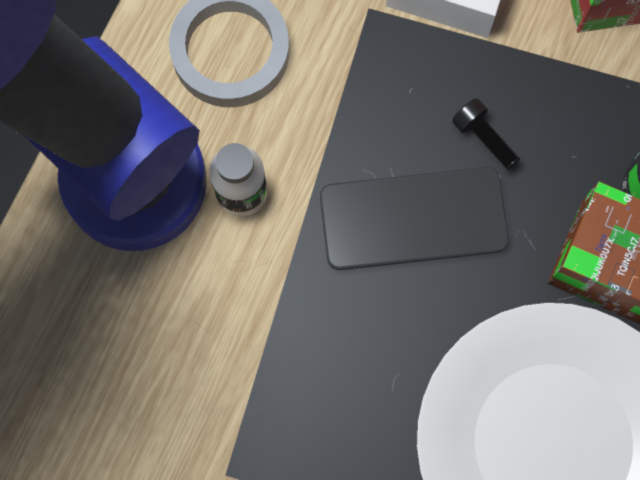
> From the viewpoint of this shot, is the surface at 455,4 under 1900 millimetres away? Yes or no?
yes
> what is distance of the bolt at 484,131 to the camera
1110 millimetres
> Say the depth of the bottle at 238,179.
1028 millimetres
